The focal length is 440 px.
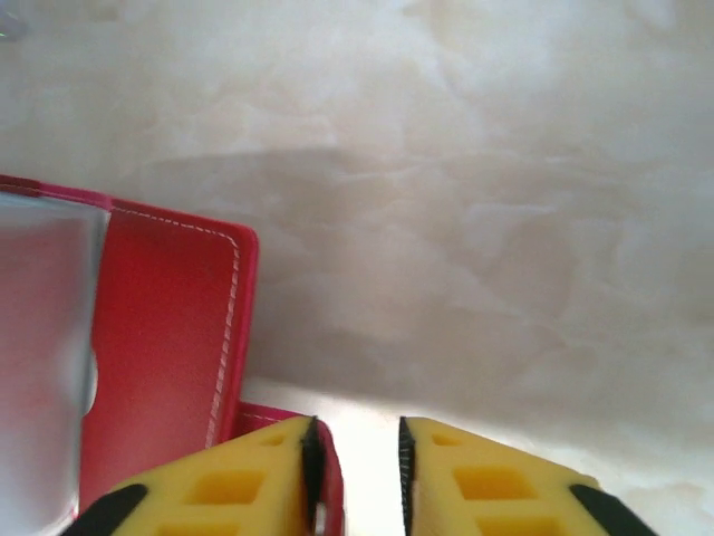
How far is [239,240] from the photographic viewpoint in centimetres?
10.0

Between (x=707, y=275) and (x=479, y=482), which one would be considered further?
(x=707, y=275)

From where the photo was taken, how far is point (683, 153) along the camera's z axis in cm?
10.4

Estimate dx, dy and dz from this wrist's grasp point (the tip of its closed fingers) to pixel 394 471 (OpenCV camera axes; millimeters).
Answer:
(10, 21, 31)

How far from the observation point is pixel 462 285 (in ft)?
0.384

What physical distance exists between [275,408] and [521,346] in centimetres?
7.2

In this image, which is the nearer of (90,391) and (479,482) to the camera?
(479,482)

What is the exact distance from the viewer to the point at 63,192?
0.135 meters

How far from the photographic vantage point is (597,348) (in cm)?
11.1

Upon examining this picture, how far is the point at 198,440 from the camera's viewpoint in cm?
10.8

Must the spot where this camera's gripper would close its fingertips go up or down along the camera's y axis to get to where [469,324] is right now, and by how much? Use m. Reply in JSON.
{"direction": "up", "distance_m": 0.022}

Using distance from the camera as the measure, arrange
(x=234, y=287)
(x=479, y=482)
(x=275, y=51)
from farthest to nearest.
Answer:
(x=275, y=51) > (x=234, y=287) > (x=479, y=482)

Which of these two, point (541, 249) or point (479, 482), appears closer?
point (479, 482)

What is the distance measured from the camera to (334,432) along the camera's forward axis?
5.02 inches

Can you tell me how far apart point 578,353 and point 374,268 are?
5.7 centimetres

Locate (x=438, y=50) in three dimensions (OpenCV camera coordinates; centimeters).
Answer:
(2.1, -5.8, 11.4)

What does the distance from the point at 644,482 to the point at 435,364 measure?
2.36 inches

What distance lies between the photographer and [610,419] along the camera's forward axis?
0.366 feet

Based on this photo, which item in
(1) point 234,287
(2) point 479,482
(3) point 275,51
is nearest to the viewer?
(2) point 479,482

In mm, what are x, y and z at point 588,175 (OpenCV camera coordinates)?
(58, -24, 109)

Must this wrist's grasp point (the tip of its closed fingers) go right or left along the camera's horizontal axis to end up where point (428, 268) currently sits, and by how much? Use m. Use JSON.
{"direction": "right", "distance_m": 0.019}

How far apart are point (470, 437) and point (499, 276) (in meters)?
0.049

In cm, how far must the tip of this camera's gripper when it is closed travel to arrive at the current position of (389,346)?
3.4

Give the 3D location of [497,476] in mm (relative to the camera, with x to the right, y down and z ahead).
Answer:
(23, 33, 71)

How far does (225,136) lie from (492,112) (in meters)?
0.075

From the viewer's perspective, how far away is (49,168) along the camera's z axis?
5.56 inches

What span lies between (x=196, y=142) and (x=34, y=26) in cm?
6.9
